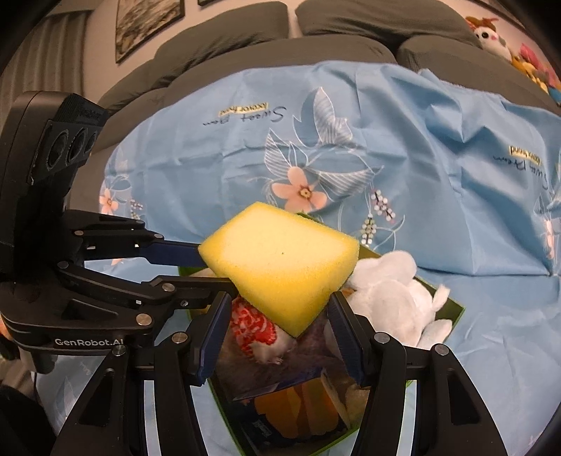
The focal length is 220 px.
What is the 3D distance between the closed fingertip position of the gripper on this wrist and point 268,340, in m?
0.043

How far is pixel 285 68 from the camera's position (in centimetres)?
32.6

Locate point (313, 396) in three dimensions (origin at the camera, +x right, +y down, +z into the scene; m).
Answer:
(0.022, 0.098, 0.108)

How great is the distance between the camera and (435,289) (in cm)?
15.5

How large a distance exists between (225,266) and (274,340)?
0.225ft

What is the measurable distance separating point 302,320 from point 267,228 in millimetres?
62

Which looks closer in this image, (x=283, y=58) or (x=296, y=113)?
(x=296, y=113)

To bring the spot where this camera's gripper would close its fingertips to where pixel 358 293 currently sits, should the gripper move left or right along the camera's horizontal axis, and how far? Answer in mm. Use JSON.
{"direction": "right", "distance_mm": 53}

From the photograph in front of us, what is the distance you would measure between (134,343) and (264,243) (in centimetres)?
9.1

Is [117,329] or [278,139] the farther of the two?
[278,139]

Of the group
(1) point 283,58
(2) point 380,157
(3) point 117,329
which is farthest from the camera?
(1) point 283,58

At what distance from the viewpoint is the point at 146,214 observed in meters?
0.496

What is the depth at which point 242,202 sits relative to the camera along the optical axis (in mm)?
368

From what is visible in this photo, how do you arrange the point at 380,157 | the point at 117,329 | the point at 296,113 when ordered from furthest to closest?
1. the point at 296,113
2. the point at 380,157
3. the point at 117,329

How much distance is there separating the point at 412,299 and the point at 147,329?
157 mm

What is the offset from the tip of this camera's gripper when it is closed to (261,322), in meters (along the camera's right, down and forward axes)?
(-0.014, 0.025, 0.023)

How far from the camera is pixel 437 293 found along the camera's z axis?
0.462ft

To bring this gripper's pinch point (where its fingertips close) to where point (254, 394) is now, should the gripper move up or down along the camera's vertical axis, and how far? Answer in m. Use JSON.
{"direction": "down", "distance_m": 0.075}

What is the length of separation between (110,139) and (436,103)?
1145mm

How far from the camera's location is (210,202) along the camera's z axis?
0.398 meters

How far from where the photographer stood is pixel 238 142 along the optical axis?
0.352 meters

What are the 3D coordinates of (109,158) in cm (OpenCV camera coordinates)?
(-55.0, -26.2, 50.5)

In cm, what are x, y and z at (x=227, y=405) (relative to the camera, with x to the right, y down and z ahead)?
(-3.8, 12.2, 12.1)

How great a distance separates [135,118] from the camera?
2.005 feet

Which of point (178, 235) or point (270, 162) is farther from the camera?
point (178, 235)

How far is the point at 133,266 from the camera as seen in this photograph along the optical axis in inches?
15.97

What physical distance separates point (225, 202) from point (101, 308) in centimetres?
33.4
